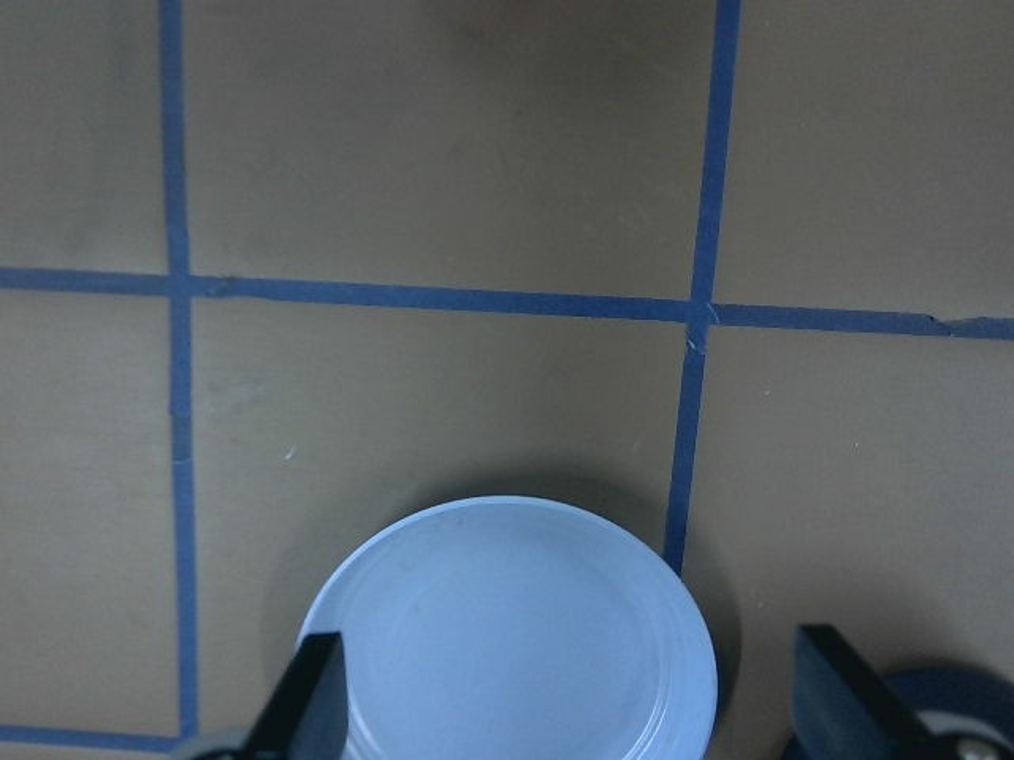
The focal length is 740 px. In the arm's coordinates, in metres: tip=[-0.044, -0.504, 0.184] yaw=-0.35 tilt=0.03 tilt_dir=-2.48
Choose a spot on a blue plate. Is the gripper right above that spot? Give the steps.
Blue plate: at (507, 635)
Spot straight below the gripper: (542, 448)
Offset right in the picture: about -0.019 m
Offset up in the picture: about -0.095 m
Picture right, in the arm's axes = (cos(yaw), sin(yaw)) = (cos(-0.35), sin(-0.35)) = (0.939, -0.343)
Picture up, in the arm's axes = (-sin(yaw), cos(yaw)) = (0.343, 0.939)
Move = offset right * picture right + offset up * picture up = -0.019 * (0.939, -0.343) + (-0.095) * (0.343, 0.939) = (-0.050, -0.083) m
New position = tip + move = (-0.044, -0.504) + (-0.050, -0.083) = (-0.094, -0.587) m
Distance to move = sqrt((-0.050)^2 + (-0.083)^2) = 0.097 m
Lined up (within 0.02 m)? 0.097 >= 0.02, so no
